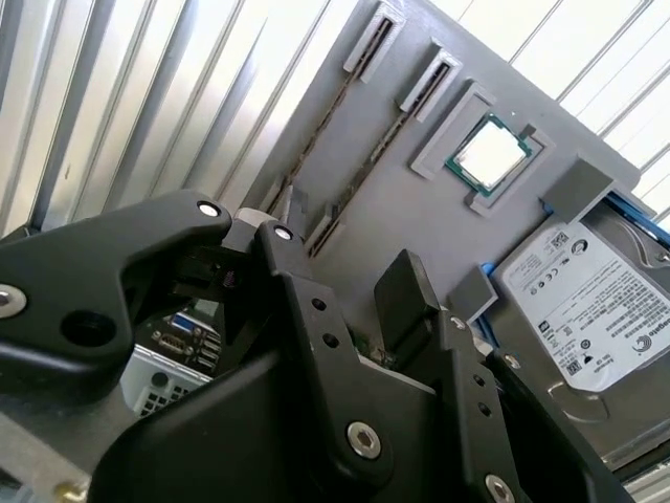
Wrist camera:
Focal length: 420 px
> Which of the spot at pixel (610, 232) or the spot at pixel (576, 462) is the shorter distance from the camera?
(a) the spot at pixel (576, 462)
(b) the spot at pixel (610, 232)
a
> Which of the spot at pixel (472, 415) or the spot at pixel (370, 144) is the shorter distance from the camera?
(a) the spot at pixel (472, 415)
(b) the spot at pixel (370, 144)
a
> The spot at pixel (176, 103) — depth?
(a) 24.5 centimetres
(b) 12.0 centimetres
(c) 49.8 centimetres
a
> What is the distance between the camera and the spot at pixel (507, 344)?
(a) 48.3 centimetres
(b) 94.0 centimetres
(c) 24.9 centimetres
c
